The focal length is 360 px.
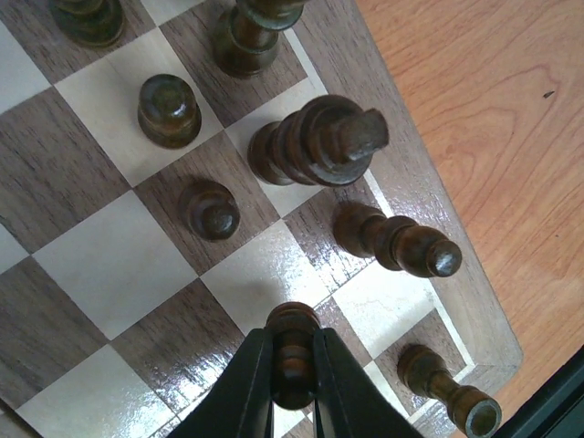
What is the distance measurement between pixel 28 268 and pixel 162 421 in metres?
0.057

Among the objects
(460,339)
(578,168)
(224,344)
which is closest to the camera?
(224,344)

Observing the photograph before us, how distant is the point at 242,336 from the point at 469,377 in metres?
0.095

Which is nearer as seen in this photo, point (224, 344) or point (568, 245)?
point (224, 344)

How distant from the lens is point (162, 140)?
90 millimetres

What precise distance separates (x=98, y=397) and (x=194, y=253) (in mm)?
48

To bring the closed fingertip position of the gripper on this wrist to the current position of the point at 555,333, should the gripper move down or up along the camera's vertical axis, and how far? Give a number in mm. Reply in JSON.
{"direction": "down", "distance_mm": 25}

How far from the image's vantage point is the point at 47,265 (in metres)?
0.091

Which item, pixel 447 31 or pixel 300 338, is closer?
pixel 300 338

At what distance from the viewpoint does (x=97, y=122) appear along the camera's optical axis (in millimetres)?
90

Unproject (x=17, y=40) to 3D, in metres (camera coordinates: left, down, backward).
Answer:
(0.064, -0.042, -0.083)

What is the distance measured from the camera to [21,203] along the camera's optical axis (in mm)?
88

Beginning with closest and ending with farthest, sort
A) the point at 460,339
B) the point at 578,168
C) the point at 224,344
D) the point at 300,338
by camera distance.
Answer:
the point at 300,338 → the point at 224,344 → the point at 460,339 → the point at 578,168

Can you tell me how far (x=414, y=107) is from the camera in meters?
0.145

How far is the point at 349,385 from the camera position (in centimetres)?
6.1

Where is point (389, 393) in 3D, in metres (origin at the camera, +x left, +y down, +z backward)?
(-0.036, 0.063, -0.129)

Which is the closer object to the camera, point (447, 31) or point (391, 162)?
point (391, 162)

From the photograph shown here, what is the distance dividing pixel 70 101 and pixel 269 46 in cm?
5.1

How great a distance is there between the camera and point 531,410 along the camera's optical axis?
0.190 metres

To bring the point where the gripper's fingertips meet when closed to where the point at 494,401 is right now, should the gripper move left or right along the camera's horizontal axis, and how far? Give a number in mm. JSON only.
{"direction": "right", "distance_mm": 58}

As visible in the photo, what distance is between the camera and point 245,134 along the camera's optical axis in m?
0.102

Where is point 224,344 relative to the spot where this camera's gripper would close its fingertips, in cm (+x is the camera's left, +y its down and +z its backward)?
(2.1, 0.3, -1.3)

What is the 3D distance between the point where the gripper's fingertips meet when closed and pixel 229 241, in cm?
3.5

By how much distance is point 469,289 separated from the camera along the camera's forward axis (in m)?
0.134

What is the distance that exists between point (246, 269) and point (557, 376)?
19.4 cm

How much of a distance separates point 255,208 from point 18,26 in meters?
0.072

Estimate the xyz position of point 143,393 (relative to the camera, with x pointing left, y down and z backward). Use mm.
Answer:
(42, 50, -102)
